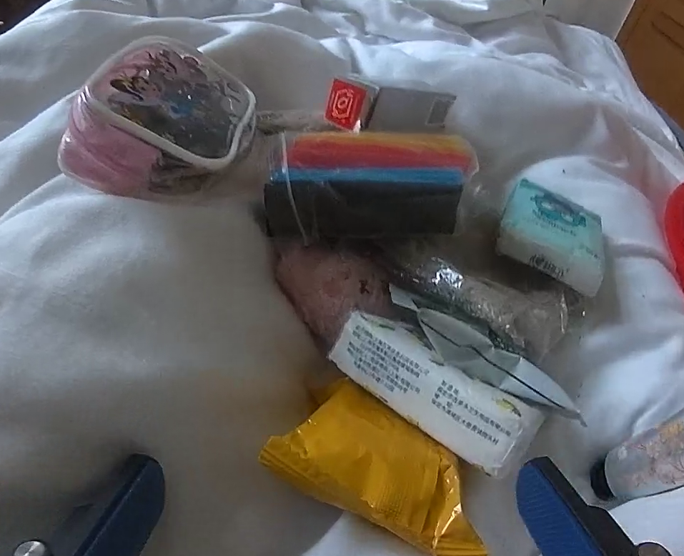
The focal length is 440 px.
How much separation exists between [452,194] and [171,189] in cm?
11.2

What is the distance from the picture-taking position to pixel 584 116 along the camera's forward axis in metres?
0.298

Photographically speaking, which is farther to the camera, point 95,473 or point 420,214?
point 420,214

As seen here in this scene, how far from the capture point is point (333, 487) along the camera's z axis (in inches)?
4.20

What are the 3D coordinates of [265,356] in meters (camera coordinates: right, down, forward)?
(-0.025, 0.026, 0.142)

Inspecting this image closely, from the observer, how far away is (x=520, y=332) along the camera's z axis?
6.11 inches

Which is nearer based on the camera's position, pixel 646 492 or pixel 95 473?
pixel 95 473

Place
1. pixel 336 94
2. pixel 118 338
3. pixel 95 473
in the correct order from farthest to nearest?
1. pixel 336 94
2. pixel 118 338
3. pixel 95 473

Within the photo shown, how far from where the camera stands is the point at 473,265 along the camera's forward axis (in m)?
0.186

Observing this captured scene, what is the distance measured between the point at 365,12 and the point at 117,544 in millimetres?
646

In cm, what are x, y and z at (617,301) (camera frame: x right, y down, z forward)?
(14.2, 0.8, 19.6)

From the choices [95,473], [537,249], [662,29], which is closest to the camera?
[95,473]

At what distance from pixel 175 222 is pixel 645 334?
0.217 metres

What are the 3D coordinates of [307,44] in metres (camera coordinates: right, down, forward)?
(-0.024, -0.168, 0.283)

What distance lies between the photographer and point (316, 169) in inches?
6.68

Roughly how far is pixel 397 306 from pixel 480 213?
0.224ft

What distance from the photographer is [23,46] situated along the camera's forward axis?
0.198 m

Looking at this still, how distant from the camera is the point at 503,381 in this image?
13.4 centimetres

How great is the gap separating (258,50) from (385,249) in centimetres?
16.4

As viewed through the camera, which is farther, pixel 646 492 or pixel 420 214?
pixel 420 214

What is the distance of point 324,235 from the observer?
177mm

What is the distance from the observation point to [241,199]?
17.6 cm

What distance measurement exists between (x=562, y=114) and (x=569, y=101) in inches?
0.73
